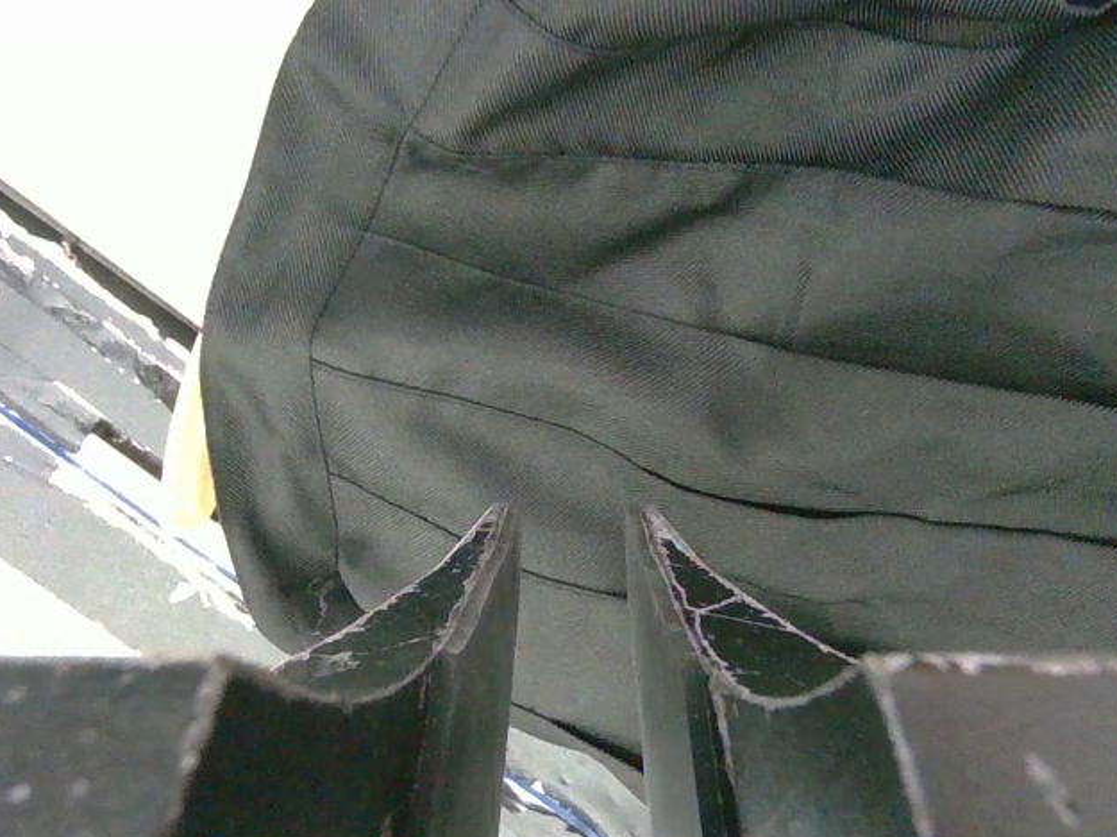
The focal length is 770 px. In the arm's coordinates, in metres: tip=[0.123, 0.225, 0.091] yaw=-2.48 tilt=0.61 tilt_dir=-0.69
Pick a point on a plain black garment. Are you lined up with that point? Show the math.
Plain black garment: pixel (853, 276)
Going straight down, the gripper lands at: (604, 435)
Gap right in the picture ≈ 0.057 m
Gap up in the picture ≈ 0.043 m
Picture right, in the arm's axes = (cos(yaw), sin(yaw)) = (cos(-2.48), sin(-2.48)) = (-0.789, -0.614)
Picture up, in the arm's axes = (-sin(yaw), cos(yaw)) = (0.614, -0.789)
Move = gap right × picture right + gap up × picture up = 0.057 × (-0.789, -0.614) + 0.043 × (0.614, -0.789) = (-0.019, -0.069) m
Goal = tip + move = (0.123, 0.225) + (-0.019, -0.069) = (0.104, 0.156) m
Distance to move = √((-0.019)² + (-0.069)²) = 0.072 m
Lined up (within 0.02 m)? 0.072 ≥ 0.02, so no
